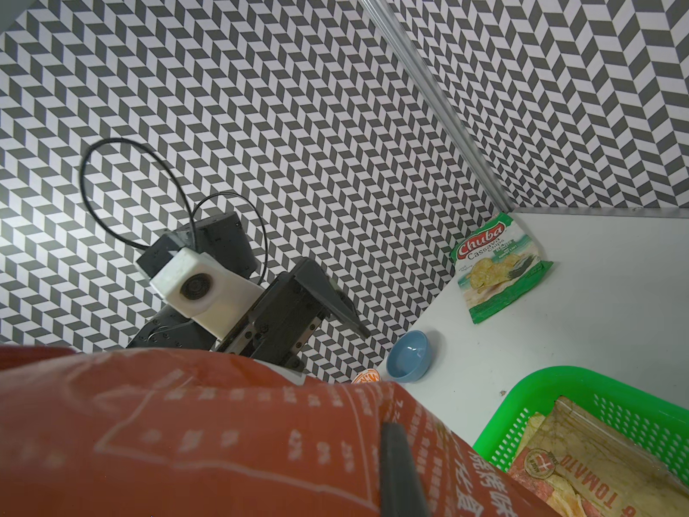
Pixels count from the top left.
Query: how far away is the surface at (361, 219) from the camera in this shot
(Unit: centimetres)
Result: 71.7 cm
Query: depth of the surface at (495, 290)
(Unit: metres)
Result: 0.598 m
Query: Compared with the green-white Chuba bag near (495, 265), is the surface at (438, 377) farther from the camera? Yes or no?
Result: no
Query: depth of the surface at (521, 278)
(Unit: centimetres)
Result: 56.1 cm
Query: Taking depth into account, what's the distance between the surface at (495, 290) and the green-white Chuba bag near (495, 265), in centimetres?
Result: 6.9 cm
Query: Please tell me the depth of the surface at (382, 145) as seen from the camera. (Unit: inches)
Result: 27.2 in
